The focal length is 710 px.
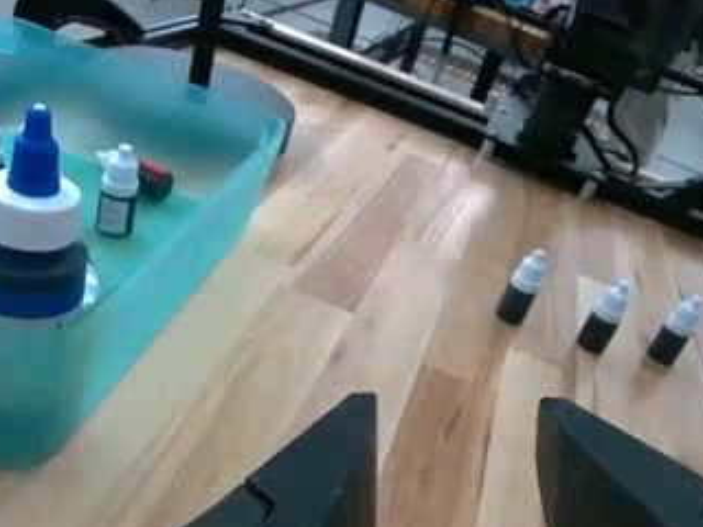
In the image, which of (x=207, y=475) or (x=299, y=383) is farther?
(x=299, y=383)

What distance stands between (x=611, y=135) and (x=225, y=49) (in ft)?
1.412

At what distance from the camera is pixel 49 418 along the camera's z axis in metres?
0.249

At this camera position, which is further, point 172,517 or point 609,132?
point 609,132

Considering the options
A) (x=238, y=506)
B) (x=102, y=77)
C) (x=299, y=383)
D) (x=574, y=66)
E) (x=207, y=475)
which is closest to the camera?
(x=238, y=506)

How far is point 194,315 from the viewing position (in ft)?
1.187

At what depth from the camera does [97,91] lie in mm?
471

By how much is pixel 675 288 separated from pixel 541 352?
0.223 m

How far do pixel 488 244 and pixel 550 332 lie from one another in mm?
113

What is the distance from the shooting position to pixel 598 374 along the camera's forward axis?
42.6 cm

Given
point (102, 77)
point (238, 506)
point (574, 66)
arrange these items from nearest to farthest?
point (238, 506) < point (102, 77) < point (574, 66)

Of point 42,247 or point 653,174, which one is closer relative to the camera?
point 42,247

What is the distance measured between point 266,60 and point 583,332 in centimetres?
50.8

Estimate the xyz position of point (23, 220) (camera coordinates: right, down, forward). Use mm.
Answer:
(-97, -12, 218)

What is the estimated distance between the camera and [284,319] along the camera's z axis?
383 millimetres

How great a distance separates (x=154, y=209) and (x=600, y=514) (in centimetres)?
39.8

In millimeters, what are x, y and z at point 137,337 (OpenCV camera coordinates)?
(-90, 32, 306)

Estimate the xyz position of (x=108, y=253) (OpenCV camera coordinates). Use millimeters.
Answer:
(-130, -5, 395)

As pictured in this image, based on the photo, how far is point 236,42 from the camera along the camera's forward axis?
81.1 centimetres

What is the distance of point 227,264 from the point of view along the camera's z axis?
41.3cm

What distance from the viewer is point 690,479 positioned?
2.87 inches

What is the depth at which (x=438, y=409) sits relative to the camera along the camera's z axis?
352mm

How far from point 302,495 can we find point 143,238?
36.4 cm
